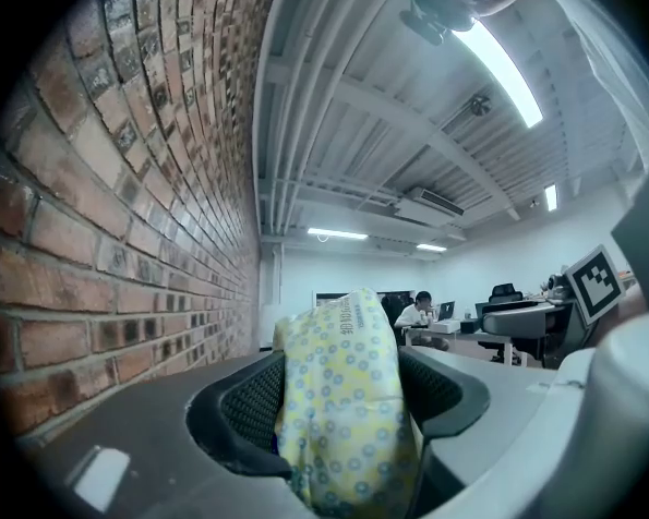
Operator: Judging by depth only, is the point at (409, 335) nearer to the viewer than the point at (397, 125)?
Robot: no
Operator: The point at (427, 167) — depth, in m? Roughly is fine. Leave out the unit.
Robot: 2.0
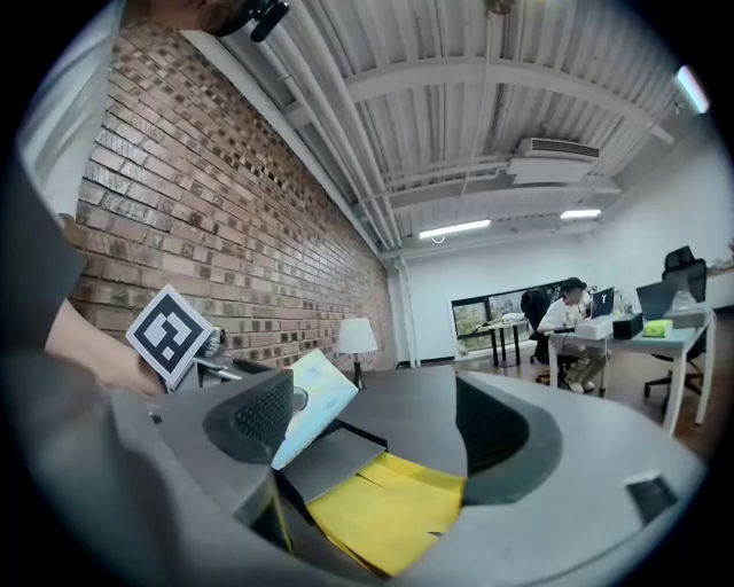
Operator: Judging by depth only, is the pack at (312, 406) nearer to the viewer than the point at (506, 336)?
Robot: yes
Operator: The point at (227, 284) — depth, in m? Roughly is fine. Leave out the unit.
Robot: 0.6
